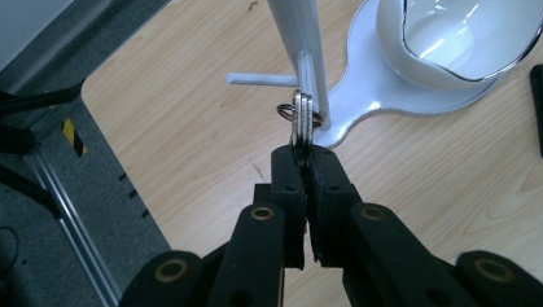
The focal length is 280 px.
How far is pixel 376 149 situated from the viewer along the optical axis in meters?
0.315

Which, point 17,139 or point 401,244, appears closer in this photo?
point 401,244

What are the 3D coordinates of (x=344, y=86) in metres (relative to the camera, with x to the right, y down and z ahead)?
(0.083, -0.077, 0.321)

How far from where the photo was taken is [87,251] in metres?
1.120

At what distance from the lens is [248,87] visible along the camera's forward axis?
1.187 feet

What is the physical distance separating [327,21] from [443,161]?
0.214 metres

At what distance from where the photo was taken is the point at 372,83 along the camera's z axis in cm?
31.4

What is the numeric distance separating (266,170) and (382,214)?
273 mm

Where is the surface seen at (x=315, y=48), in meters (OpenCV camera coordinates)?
(0.022, -0.052, 0.140)

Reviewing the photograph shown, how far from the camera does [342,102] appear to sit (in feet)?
1.044

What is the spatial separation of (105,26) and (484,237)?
1452 millimetres

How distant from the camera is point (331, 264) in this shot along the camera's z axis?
0.081m

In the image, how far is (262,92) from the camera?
0.357 metres

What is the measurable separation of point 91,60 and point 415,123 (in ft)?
4.385

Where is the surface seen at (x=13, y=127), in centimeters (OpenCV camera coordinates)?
(-118.9, -11.9, 129.1)

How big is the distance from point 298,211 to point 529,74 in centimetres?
35.2

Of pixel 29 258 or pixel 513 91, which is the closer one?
pixel 513 91

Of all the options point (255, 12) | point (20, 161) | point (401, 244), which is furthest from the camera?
point (20, 161)

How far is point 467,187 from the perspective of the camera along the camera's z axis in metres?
0.290

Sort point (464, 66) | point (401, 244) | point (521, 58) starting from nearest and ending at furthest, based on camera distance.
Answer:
point (401, 244) → point (521, 58) → point (464, 66)

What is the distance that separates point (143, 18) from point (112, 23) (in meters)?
0.150

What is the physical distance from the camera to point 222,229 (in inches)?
13.56

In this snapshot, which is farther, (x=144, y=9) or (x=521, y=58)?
(x=144, y=9)
